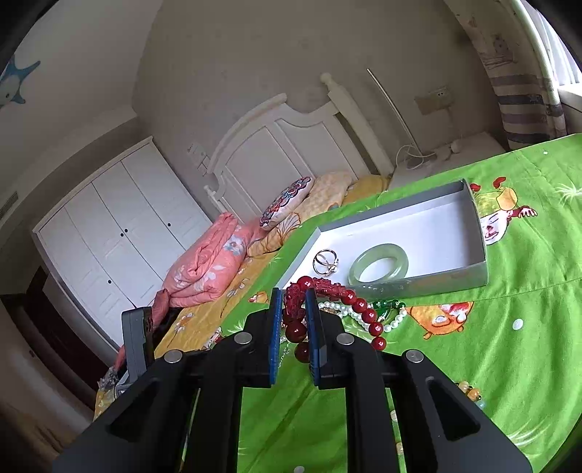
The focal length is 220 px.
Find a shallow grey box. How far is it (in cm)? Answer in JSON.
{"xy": [435, 224], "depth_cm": 26.0}
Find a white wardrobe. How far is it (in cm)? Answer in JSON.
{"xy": [110, 242], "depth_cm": 161.5}
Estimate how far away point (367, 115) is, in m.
0.901
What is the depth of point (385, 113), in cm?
85.0
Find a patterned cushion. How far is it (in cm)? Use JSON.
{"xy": [291, 196], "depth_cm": 106.2}
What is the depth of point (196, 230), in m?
2.235
